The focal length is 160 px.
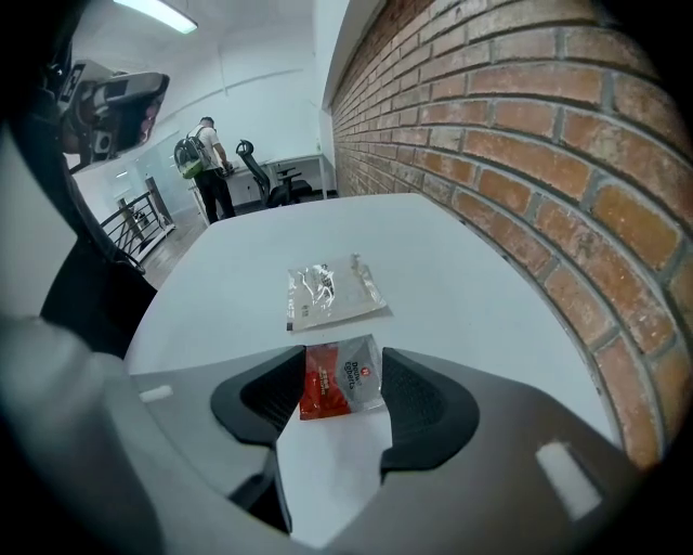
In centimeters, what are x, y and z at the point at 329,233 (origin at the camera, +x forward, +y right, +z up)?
(27.4, -2.7, 6.7)

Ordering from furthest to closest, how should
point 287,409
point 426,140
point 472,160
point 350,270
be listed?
1. point 426,140
2. point 472,160
3. point 350,270
4. point 287,409

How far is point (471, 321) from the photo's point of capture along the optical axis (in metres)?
0.14

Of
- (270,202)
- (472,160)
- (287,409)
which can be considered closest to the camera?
(287,409)

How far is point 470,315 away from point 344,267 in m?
0.15

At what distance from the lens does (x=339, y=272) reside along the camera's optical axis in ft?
0.62

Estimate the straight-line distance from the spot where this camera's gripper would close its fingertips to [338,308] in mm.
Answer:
58

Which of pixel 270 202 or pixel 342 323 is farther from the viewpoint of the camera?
pixel 270 202

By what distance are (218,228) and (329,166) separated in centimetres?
242.8

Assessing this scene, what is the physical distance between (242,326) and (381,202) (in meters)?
0.38

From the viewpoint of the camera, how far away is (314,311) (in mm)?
162

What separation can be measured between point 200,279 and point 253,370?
0.24 meters

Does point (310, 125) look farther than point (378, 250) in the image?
Yes

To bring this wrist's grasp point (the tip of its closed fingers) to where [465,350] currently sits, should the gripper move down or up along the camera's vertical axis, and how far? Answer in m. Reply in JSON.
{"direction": "down", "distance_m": 0.019}

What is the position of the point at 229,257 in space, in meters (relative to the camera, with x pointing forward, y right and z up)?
(0.245, -0.200, 0.026)

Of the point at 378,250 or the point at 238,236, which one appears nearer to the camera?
the point at 378,250

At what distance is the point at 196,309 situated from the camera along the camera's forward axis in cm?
16.8

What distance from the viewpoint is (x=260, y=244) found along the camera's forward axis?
0.873ft

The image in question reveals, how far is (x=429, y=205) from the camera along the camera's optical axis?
353mm

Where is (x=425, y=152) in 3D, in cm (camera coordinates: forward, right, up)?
(34.2, 20.8, 31.4)

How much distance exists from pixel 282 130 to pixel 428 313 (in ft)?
9.05

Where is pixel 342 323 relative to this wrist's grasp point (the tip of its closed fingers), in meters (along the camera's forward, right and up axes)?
(0.048, 0.004, 0.003)

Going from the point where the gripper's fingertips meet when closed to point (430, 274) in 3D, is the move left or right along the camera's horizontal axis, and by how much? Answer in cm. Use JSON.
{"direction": "right", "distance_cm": 11.5}

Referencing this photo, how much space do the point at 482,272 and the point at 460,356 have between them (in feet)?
0.44

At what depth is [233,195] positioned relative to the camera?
2.23 metres

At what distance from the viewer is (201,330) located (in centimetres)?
14.8

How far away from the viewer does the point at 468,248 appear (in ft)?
0.74
